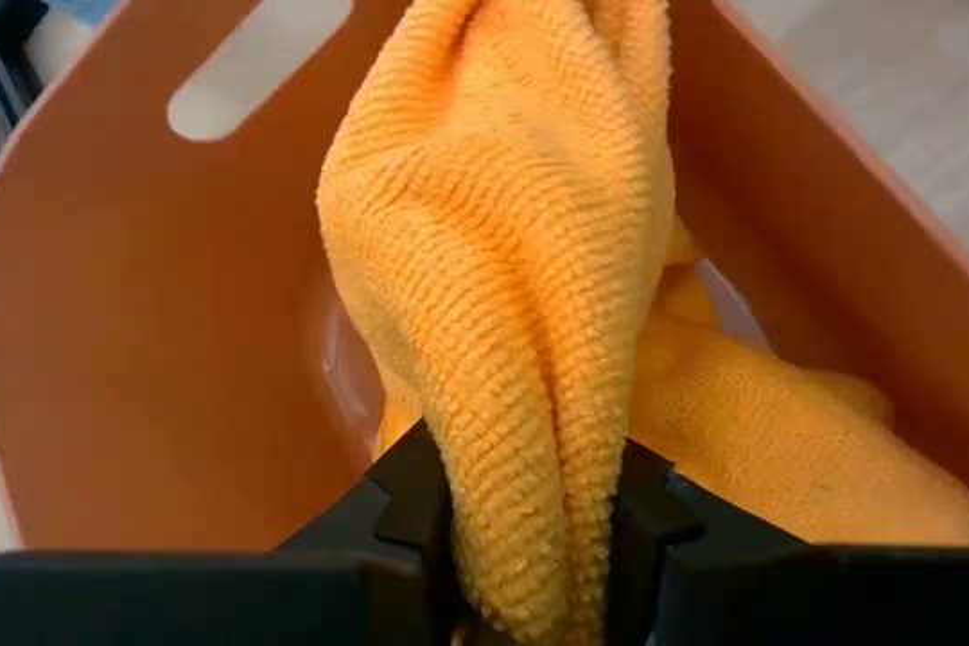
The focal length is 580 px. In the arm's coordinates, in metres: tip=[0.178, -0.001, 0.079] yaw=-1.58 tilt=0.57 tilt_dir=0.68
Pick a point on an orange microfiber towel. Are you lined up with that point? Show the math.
Orange microfiber towel: at (510, 307)
Spot straight below the gripper: (584, 403)
Gap right in the image ≈ 0.013 m (measured in the arm's xy plane; from this camera angle, the point appears left of the landing spot)
Gap up in the image ≈ 0.019 m
Image right, in the arm's axes = (cos(yaw), sin(yaw)) = (cos(-1.58), sin(-1.58)) = (-0.009, -1.000)
Image up, in the arm's axes = (-sin(yaw), cos(yaw)) = (1.000, -0.009)
Move = gap right · image right + gap up · image up = 0.013 · (-0.009, -1.000) + 0.019 · (1.000, -0.009) = (0.019, -0.013) m
Target = tip + move = (0.178, -0.001) + (0.019, -0.013) = (0.197, -0.014) m
Distance to move = √(0.019² + (-0.013)²) = 0.023 m
Lined up (within 0.02 m)? 0.023 ≥ 0.02, so no
